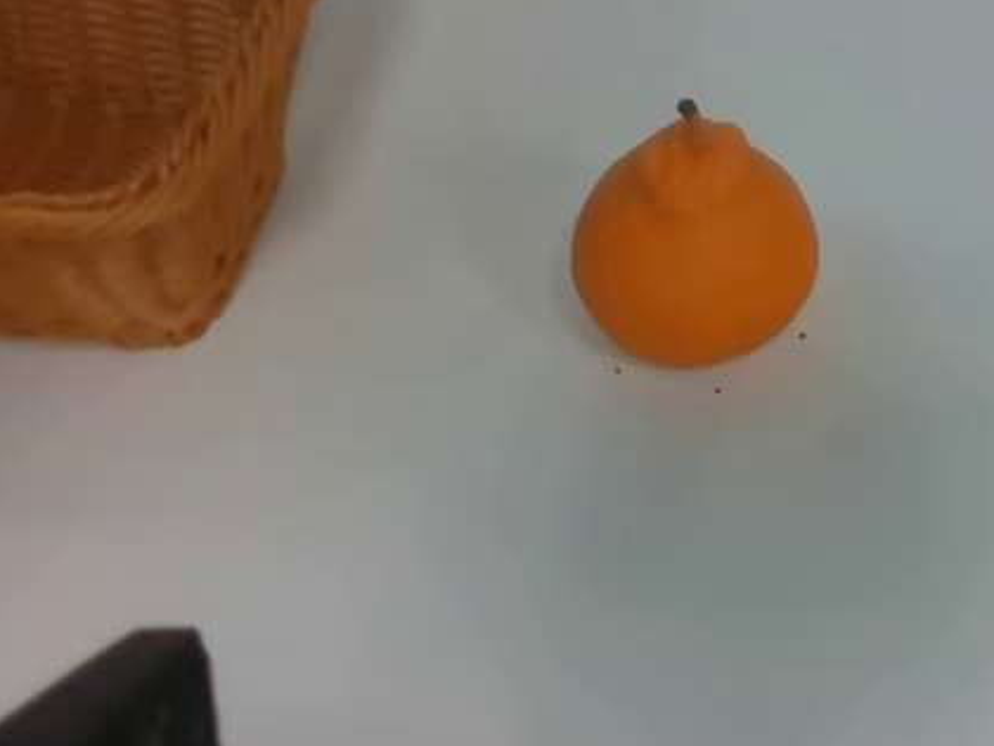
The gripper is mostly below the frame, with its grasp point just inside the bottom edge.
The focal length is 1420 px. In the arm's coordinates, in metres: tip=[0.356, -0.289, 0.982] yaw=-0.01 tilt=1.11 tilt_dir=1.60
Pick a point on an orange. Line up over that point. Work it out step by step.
Orange: at (694, 245)
Where the gripper would land: below the image
Error right in the image ≈ -0.026 m
Error up in the image ≈ 0.273 m
Image right, in the arm's axes = (cos(yaw), sin(yaw)) = (cos(-0.01), sin(-0.01)) = (1.000, -0.010)
Image up, in the arm's axes = (-sin(yaw), cos(yaw)) = (0.010, 1.000)
Move = error right × image right + error up × image up = -0.026 × (1.000, -0.010) + 0.273 × (0.010, 1.000) = (-0.023, 0.273) m
Target = tip + move = (0.356, -0.289) + (-0.023, 0.273) = (0.333, -0.016) m
Distance to move = √((-0.023)² + 0.273²) = 0.274 m
Already lined up (within 0.02 m)? 0.274 ≥ 0.02, so no
